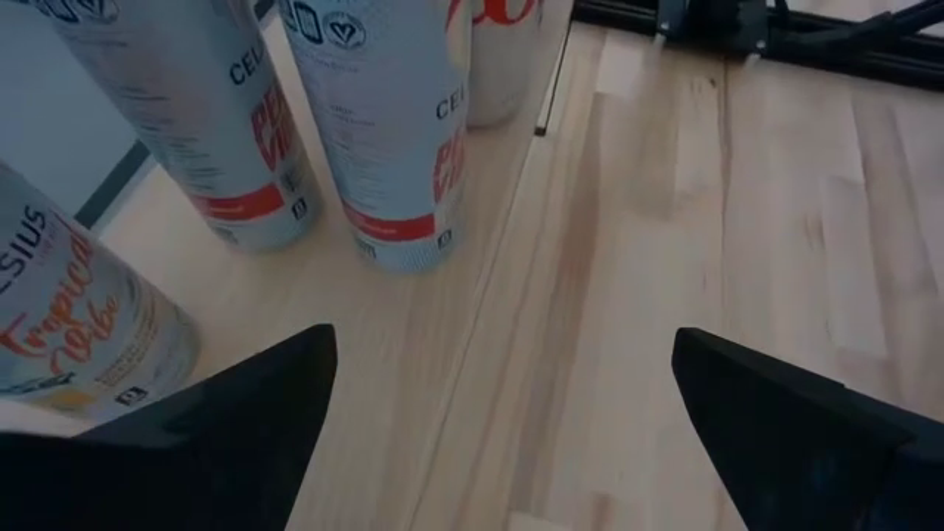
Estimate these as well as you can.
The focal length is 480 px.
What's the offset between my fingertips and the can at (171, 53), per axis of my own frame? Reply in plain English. Travel 10.1 cm left, 6.8 cm up and 5.9 cm forward.
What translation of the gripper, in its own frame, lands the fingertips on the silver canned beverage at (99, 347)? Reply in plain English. In the gripper frame, the offset from the fingertips to the silver canned beverage at (99, 347) is 13.3 cm left, 2.1 cm down and 4.0 cm forward.
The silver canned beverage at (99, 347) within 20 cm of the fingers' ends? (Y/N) Y
